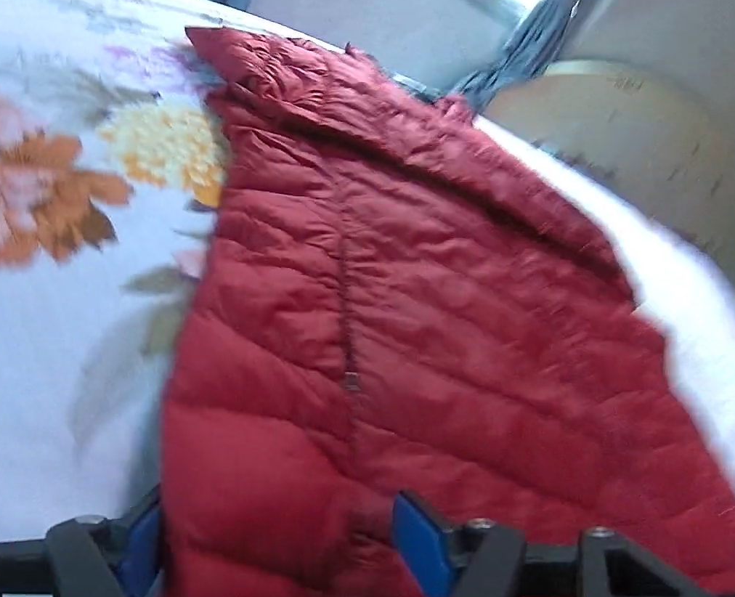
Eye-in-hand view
larger camera distance the spot at pixel [486, 340] or the spot at pixel [582, 57] = spot at pixel [582, 57]
distance camera to the spot at pixel [672, 245] (millimeters) = 1100
how much farther the spot at pixel [673, 36] is than the spot at pixel [272, 255] (millimeters) = 1384
depth at the spot at pixel [1, 335] (millimeters) = 154
distance from camera to the spot at pixel [449, 492] (millimeters) = 186
Euclidean the spot at pixel [449, 492]–the spot at pixel [272, 255] (millimeters) = 127
